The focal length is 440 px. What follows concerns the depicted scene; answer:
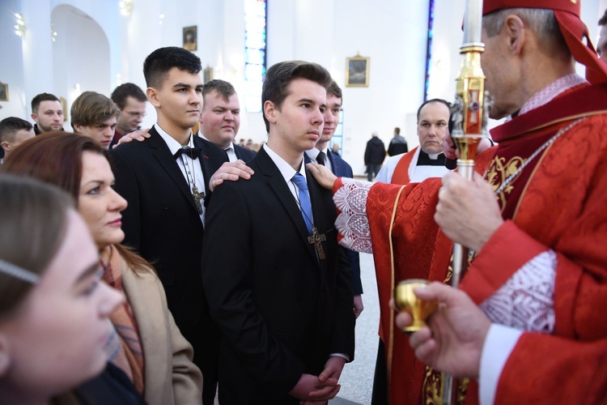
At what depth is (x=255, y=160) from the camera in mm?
1979

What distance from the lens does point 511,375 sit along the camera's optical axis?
1010mm

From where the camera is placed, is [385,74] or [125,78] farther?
[385,74]

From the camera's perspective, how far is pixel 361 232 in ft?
6.34

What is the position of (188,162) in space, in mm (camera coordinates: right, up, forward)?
(-659, 229, 2492)

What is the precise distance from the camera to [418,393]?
5.21 ft

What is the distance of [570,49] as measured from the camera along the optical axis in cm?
122

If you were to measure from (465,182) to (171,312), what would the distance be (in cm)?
166

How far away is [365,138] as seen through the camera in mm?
17891

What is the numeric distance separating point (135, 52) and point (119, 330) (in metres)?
14.3

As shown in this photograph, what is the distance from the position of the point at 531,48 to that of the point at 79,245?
130 cm

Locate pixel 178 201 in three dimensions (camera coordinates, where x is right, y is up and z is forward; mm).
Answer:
(-651, 6, 2270)

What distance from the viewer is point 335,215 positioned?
2.12 metres

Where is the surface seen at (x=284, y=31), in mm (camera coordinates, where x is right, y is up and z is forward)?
(-781, 7029, 17906)

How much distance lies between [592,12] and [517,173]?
9621mm

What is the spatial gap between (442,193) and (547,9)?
24.8 inches

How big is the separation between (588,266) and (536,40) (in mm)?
677

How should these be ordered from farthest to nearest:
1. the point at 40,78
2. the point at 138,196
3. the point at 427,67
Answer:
the point at 427,67
the point at 40,78
the point at 138,196

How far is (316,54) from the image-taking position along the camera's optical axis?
37.2ft

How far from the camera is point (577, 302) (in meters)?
1.02

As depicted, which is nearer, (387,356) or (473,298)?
(473,298)

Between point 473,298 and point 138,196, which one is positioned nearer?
point 473,298

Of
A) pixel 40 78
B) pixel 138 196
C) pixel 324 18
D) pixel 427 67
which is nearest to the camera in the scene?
pixel 138 196
